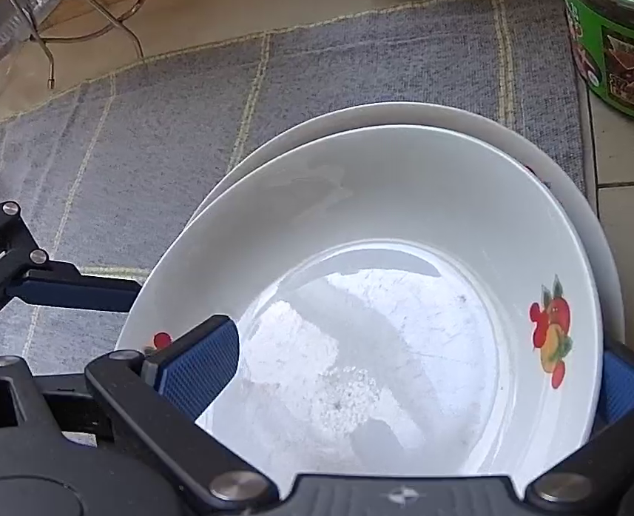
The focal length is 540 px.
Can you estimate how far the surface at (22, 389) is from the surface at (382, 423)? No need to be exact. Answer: around 0.10 meters
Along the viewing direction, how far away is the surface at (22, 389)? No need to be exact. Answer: around 0.08 meters
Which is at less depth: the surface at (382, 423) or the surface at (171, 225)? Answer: the surface at (382, 423)
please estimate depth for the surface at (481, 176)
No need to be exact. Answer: around 0.15 meters
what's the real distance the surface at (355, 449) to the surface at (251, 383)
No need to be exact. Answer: around 0.04 meters
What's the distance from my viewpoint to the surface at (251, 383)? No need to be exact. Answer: around 0.18 meters
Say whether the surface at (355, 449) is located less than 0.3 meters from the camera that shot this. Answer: yes
